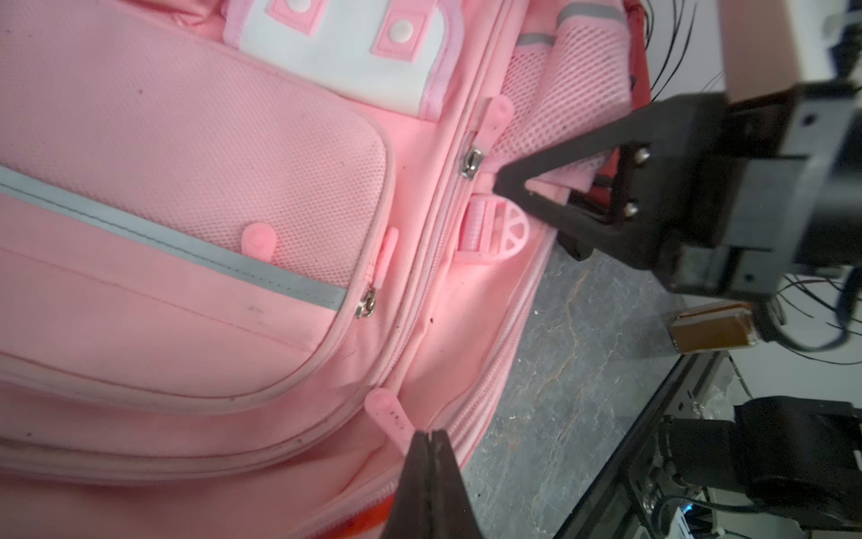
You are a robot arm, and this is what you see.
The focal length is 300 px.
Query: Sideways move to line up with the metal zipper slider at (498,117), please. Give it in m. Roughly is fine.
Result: right by 0.04 m
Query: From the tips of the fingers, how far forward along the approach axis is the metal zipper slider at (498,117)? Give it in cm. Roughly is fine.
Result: 11 cm
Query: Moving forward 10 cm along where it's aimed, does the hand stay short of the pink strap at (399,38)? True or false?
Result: true
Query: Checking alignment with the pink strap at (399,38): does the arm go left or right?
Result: left
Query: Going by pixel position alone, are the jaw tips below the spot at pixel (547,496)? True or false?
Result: false
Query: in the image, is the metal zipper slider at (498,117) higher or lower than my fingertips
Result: higher
